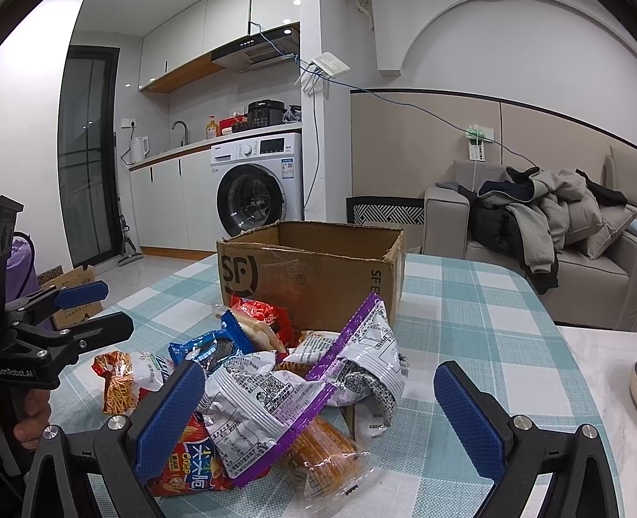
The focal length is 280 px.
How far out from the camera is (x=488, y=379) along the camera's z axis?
25.2 cm

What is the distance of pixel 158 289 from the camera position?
1.705ft

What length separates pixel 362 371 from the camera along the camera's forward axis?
16.7 centimetres

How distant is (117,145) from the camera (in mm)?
2320

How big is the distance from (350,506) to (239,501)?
0.268ft

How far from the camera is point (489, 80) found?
5.753 ft

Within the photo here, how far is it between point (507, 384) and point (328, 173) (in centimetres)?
174.6

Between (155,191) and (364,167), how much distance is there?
2.100 m

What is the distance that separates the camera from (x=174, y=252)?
8.677ft

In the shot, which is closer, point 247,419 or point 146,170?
point 247,419

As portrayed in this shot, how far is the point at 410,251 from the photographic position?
2.224 meters

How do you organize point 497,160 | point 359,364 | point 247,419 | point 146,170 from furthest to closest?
point 146,170
point 497,160
point 359,364
point 247,419

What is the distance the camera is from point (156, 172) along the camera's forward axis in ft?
7.939

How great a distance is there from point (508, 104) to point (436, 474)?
2.725 m

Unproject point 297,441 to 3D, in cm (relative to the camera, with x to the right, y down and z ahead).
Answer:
(-1.5, 12.6, 16.3)

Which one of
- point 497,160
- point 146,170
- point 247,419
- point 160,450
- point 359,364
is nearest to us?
point 160,450

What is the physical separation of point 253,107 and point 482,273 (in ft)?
7.526

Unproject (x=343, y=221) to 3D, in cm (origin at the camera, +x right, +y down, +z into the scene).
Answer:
(20.1, -30.9, 228.1)

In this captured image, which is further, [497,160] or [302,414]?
[497,160]

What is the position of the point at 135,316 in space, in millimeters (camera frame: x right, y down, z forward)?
(-324, 95, 409)

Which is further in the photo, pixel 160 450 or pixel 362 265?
pixel 362 265

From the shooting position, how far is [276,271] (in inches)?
12.30

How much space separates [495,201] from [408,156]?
3.625ft
